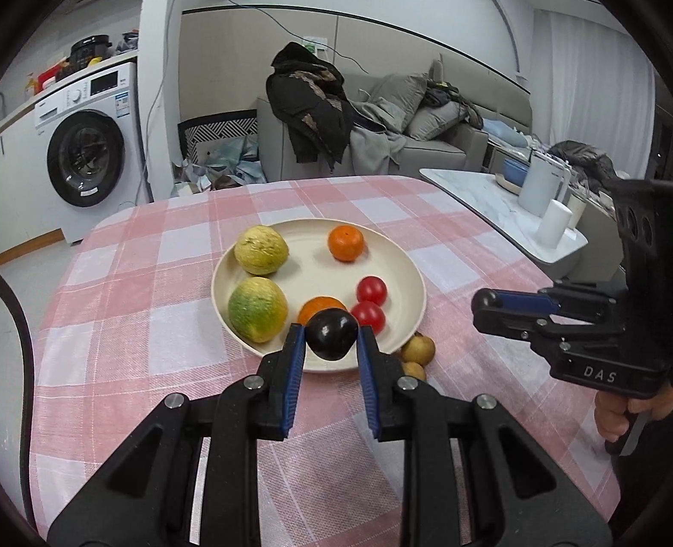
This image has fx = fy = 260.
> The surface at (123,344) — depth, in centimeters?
17.6 cm or so.
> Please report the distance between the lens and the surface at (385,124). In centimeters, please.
The surface at (385,124) sits about 116.8 cm away.
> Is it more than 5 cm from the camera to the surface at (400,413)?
yes
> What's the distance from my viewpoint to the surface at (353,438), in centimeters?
Maybe 15.4 cm.
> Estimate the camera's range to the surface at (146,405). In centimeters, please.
It's 14.3 cm away.
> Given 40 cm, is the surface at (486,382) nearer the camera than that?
yes
